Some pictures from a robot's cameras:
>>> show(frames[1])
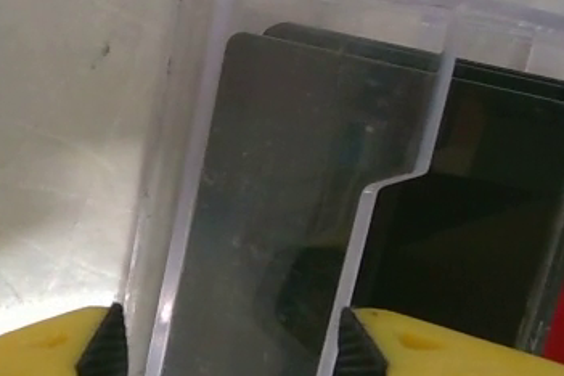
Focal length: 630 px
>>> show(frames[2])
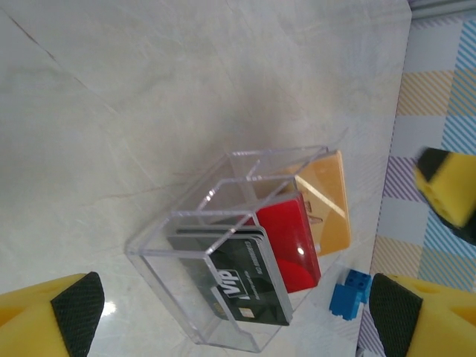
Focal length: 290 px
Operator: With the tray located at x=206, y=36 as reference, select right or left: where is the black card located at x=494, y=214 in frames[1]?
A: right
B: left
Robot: A
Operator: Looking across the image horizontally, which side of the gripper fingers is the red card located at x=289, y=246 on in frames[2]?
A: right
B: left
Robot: A
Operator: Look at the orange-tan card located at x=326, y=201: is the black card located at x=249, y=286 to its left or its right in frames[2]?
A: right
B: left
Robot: B
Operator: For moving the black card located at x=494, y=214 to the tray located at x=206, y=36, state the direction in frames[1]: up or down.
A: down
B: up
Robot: B
